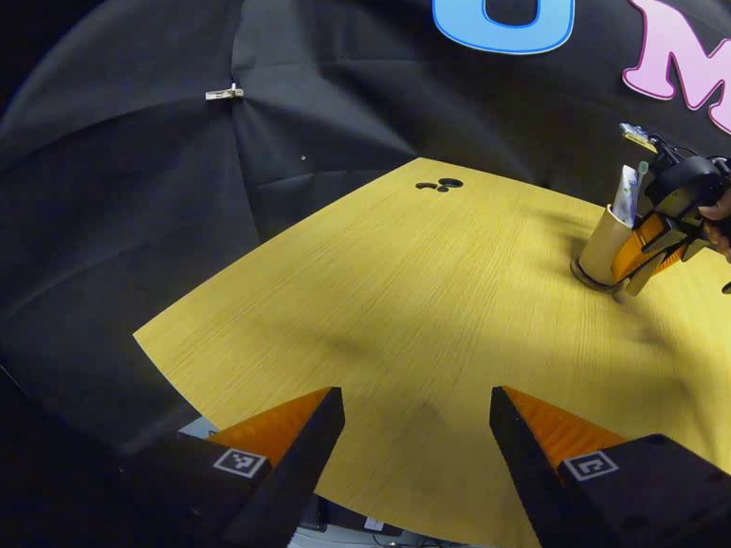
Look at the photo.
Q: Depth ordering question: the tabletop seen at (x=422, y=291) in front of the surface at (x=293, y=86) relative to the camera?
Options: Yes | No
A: Yes
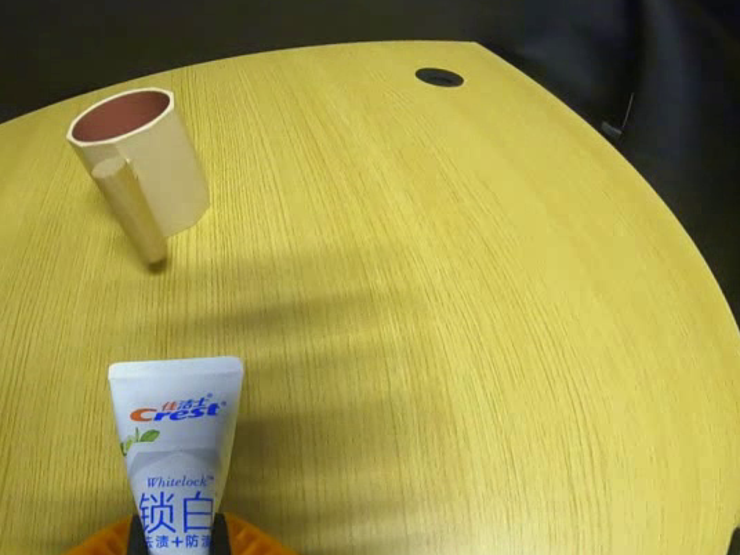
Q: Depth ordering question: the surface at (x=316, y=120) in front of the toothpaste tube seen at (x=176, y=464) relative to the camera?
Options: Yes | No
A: No
